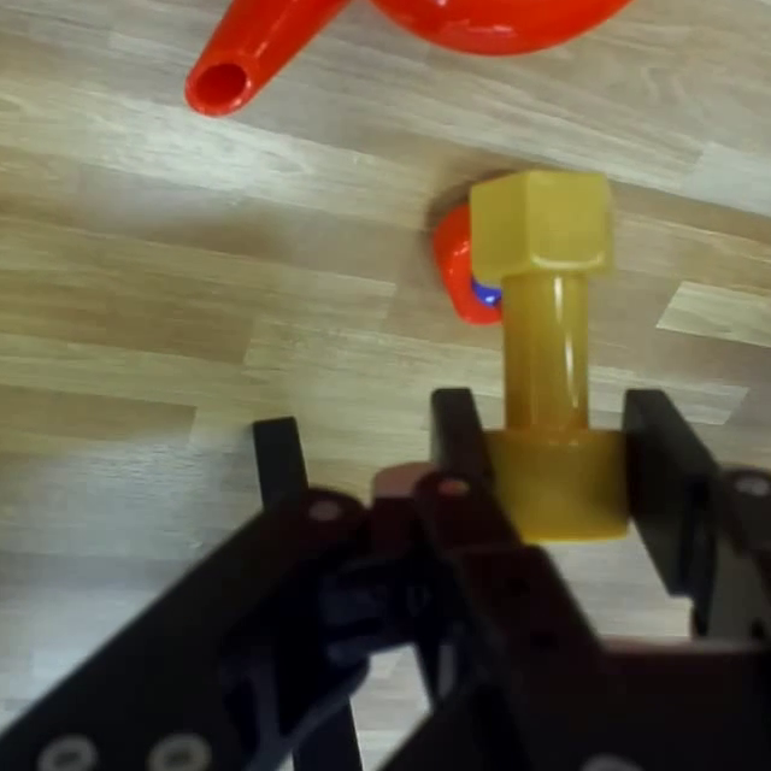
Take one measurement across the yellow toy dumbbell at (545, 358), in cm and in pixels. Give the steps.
Real span ≈ 6.7 cm
Edge pixels: (534, 171), (557, 542)
Apparent span = √((557 - 534)² + (542 - 171)²) = 372 px
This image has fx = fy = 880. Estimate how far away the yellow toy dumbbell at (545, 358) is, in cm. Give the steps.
Depth = focal length · real span / apparent span = 880 · 6.7 / 372 = 15.8 cm
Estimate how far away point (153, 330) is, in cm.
35.1
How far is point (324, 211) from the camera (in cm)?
33.2
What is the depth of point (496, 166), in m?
0.333
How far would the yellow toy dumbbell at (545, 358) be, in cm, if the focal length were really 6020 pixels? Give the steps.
Depth = focal length · real span / apparent span = 6020 · 6.7 / 372 = 108.4 cm
